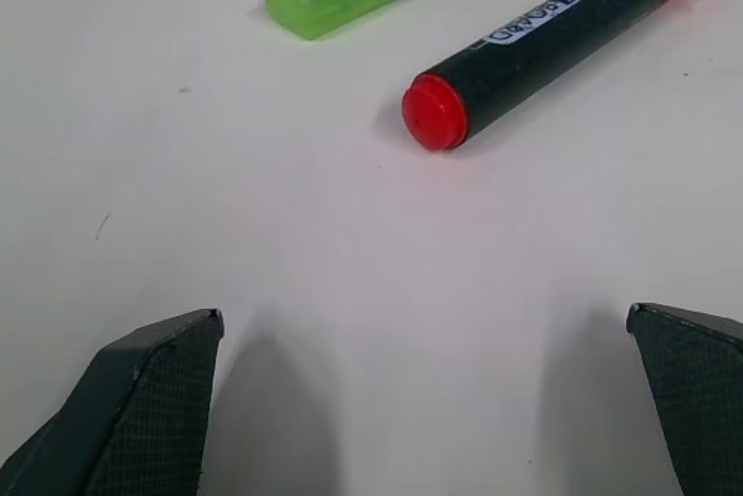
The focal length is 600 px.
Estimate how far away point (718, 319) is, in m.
0.084
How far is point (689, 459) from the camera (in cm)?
8.0
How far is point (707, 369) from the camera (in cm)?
7.7
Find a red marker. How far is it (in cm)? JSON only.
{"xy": [462, 95], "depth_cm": 13.0}
